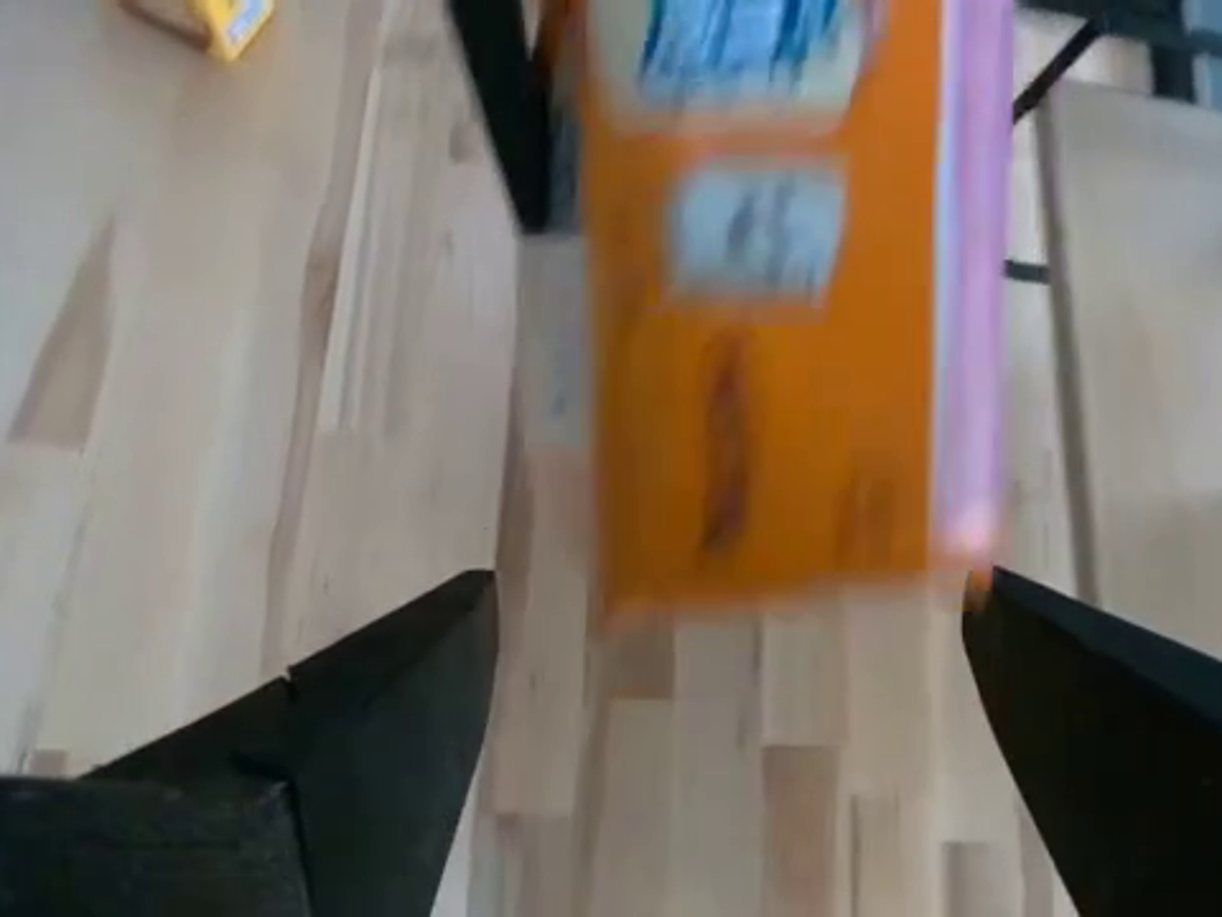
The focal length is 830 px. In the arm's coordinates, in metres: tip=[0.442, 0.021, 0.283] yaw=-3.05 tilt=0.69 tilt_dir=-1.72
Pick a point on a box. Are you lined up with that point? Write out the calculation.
Box: at (762, 304)
Where the gripper would land if lowered vertically: (742, 600)
Gap right in the image ≈ -0.011 m, after correcting for the viewing angle (in raw pixels, the point is right of the landing spot)
Gap up in the image ≈ 0.017 m
Image right, in the arm's axes = (cos(yaw), sin(yaw)) = (cos(-3.05), sin(-3.05)) = (-0.996, -0.091)
Image up, in the arm's axes = (-sin(yaw), cos(yaw)) = (0.091, -0.996)
Move = gap right × image right + gap up × image up = -0.011 × (-0.996, -0.091) + 0.017 × (0.091, -0.996) = (0.013, -0.016) m
Target = tip + move = (0.442, 0.021) + (0.013, -0.016) = (0.455, 0.005) m
Distance to move = √(0.013² + (-0.016)²) = 0.021 m
Lined up (within 0.02 m)? 0.021 ≥ 0.02, so no
